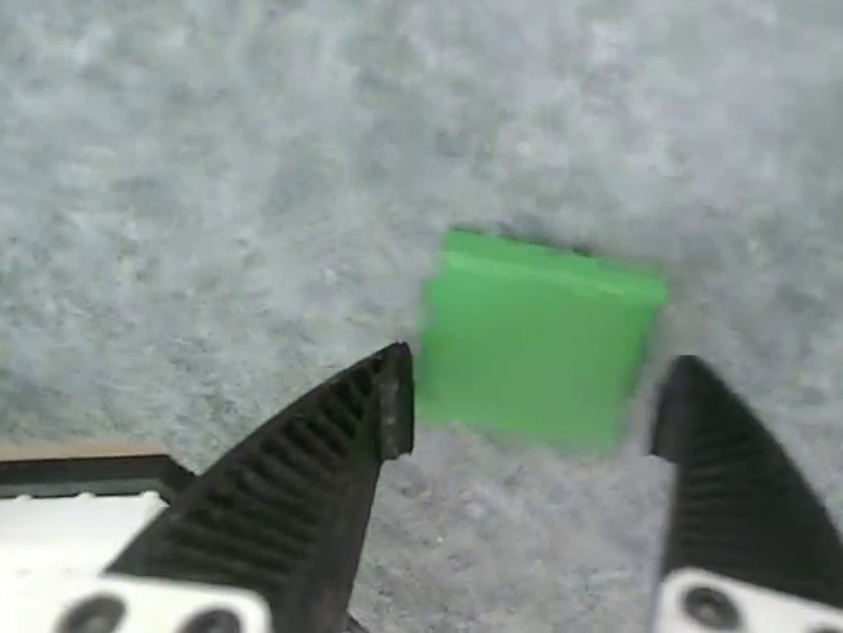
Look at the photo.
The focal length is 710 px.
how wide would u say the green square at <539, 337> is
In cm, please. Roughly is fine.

It's about 4 centimetres across.

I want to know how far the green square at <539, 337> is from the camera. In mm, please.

It's about 116 millimetres away.

